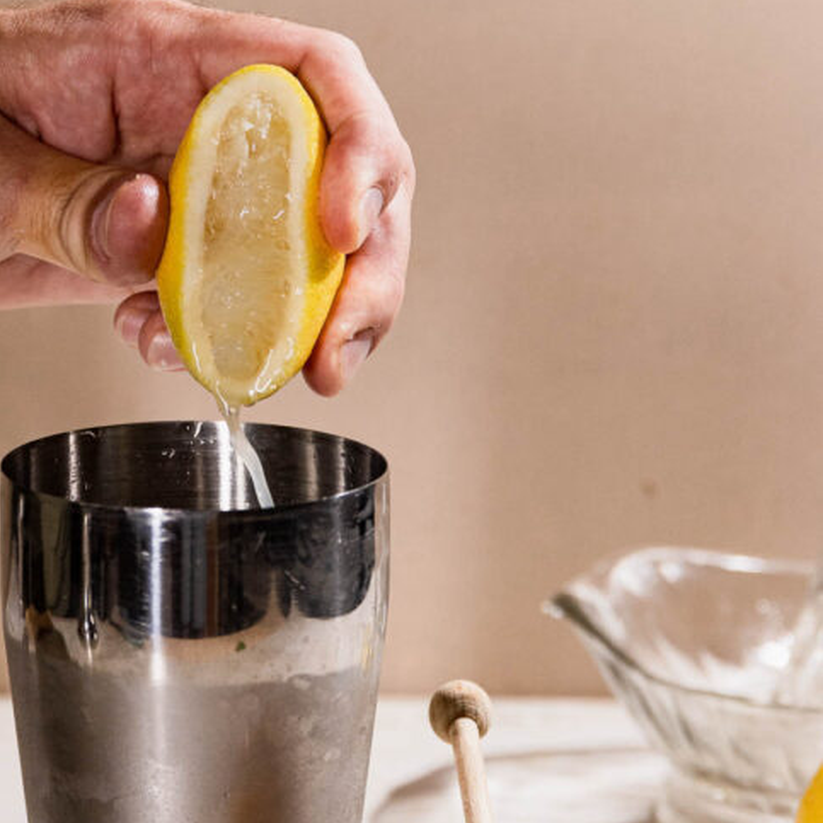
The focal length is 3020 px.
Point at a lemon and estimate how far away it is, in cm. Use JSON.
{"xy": [249, 237], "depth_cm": 76.2}
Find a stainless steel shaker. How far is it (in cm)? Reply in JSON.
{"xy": [195, 738], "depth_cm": 71.1}
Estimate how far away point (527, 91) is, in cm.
115.1
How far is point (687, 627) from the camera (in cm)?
111.2
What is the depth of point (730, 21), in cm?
115.2
